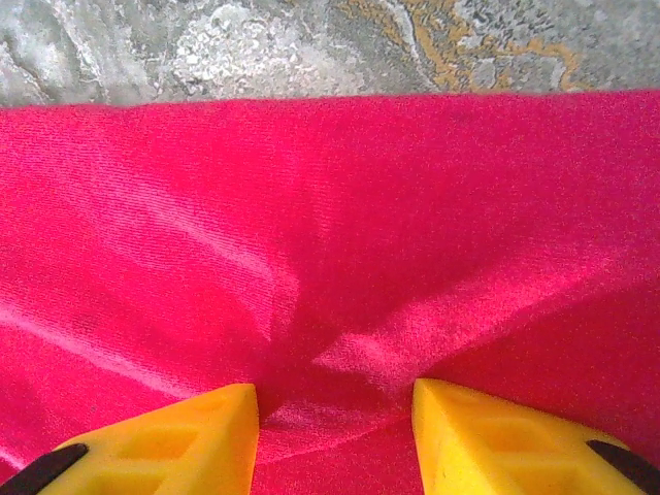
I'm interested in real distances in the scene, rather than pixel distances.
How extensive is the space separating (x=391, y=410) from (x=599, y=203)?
6.1 cm

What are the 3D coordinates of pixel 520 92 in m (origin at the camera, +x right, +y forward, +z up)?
(0.037, 0.078, 0.030)

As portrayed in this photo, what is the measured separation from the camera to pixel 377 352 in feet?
0.292

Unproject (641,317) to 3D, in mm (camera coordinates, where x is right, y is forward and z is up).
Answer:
(56, 72, -13)

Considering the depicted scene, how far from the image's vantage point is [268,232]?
0.287ft

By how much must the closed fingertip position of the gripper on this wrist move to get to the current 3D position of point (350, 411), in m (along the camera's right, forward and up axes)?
(0.003, 0.000, -0.003)

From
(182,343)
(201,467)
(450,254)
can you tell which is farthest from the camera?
(182,343)

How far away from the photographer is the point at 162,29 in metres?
0.101

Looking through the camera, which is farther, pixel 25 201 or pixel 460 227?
pixel 25 201

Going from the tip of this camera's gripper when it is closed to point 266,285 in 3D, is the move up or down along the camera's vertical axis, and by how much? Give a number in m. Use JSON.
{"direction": "up", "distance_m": 0.027}

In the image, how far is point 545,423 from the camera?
7.0cm

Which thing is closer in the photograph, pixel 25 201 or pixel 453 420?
pixel 453 420

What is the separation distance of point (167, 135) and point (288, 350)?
5.7 centimetres

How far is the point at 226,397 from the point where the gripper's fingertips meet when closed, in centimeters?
2.6

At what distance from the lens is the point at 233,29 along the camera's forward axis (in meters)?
0.095

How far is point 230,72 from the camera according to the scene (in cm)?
9.7

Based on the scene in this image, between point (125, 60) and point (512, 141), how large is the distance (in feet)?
0.324

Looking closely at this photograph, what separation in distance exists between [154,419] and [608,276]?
87mm

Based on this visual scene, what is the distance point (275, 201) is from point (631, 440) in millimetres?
84

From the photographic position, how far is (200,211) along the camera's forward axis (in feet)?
0.299

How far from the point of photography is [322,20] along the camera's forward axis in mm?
87

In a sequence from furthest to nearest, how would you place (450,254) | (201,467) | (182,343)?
(182,343)
(450,254)
(201,467)

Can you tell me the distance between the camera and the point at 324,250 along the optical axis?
86mm

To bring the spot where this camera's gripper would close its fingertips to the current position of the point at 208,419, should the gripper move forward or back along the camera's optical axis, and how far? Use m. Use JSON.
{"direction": "back", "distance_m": 0.020}

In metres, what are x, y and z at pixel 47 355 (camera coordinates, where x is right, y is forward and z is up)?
(-0.082, 0.116, -0.031)

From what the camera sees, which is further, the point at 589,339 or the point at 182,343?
the point at 182,343

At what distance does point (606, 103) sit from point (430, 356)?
0.058 meters
